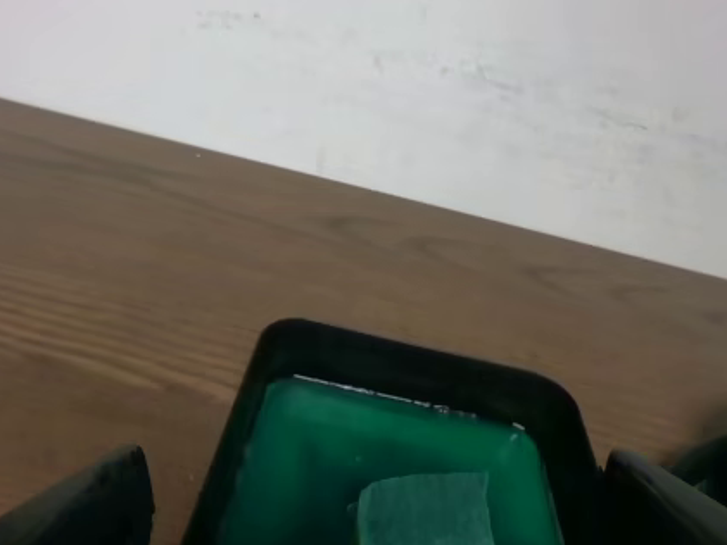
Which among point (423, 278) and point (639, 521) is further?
point (423, 278)

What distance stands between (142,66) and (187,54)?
0.165 ft

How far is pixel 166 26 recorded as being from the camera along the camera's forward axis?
0.552 meters

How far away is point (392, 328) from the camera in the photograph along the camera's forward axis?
1.359ft

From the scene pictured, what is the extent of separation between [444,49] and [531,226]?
0.215 m

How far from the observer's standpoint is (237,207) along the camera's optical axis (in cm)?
51.9

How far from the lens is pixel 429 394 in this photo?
0.340m

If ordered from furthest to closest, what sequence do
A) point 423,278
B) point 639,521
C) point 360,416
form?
1. point 423,278
2. point 360,416
3. point 639,521

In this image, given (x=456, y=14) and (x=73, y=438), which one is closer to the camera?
(x=73, y=438)

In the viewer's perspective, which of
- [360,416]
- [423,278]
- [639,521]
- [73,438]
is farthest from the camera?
[423,278]

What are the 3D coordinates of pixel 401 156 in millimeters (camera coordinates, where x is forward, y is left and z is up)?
(598, -41, 124)

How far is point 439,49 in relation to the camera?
0.542 m

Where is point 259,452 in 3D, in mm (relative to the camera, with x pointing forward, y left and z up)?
(291, 54, -94)

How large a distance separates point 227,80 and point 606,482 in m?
0.562

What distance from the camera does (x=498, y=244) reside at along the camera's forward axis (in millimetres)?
579

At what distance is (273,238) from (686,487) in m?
0.431

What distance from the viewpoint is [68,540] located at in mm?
71

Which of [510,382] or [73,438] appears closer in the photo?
[73,438]

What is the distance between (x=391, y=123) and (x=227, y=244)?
0.740 ft

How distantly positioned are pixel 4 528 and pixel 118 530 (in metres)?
0.023

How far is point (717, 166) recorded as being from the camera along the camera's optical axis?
0.576 meters

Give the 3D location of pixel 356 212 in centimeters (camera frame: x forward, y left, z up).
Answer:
(56.5, 0.7, 6.0)

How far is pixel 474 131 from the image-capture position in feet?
1.896
